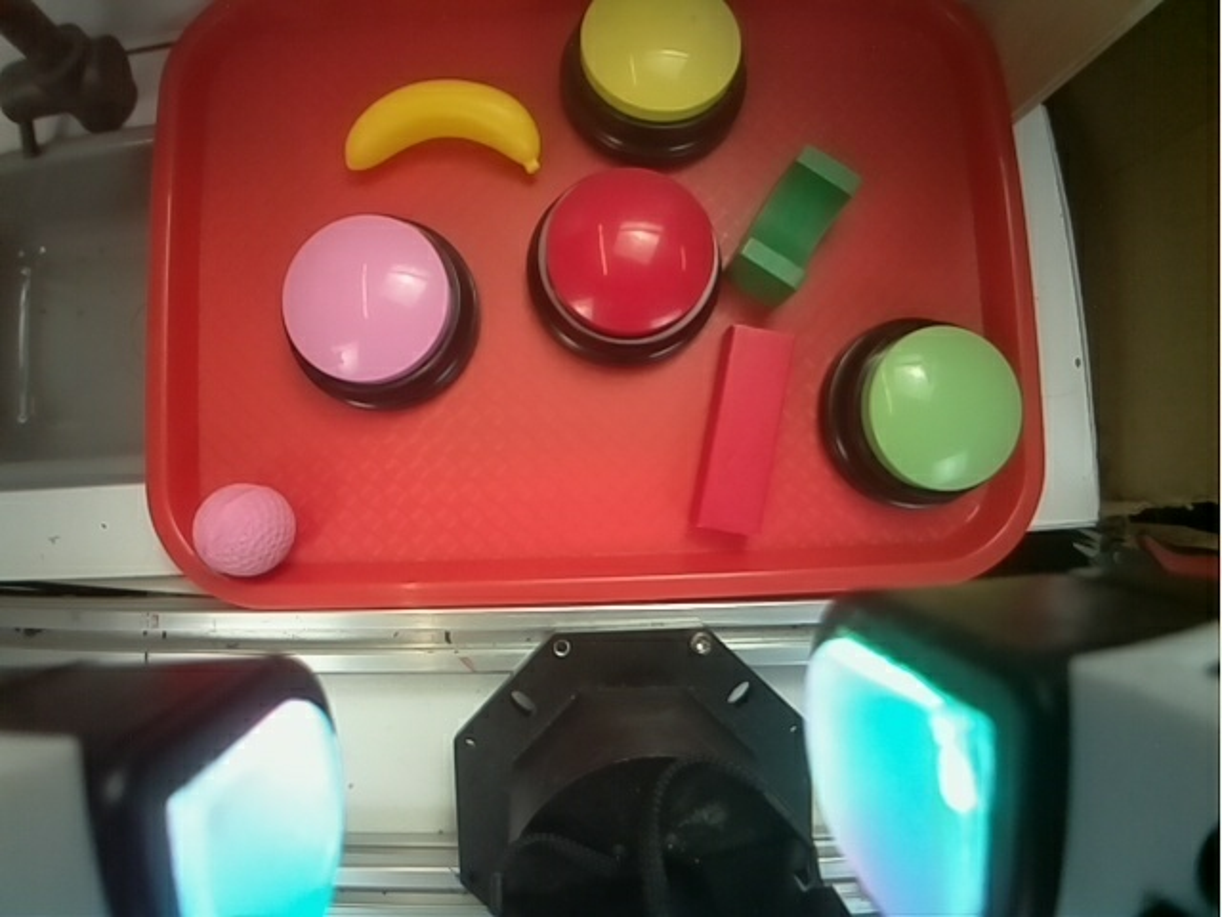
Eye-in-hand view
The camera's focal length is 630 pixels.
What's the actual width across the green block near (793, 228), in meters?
0.032

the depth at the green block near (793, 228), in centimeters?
29.8

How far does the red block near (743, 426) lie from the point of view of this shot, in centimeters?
29.0

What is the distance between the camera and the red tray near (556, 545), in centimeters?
29.8

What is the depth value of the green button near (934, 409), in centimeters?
27.2

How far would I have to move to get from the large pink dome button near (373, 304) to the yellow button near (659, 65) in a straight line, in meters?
0.170

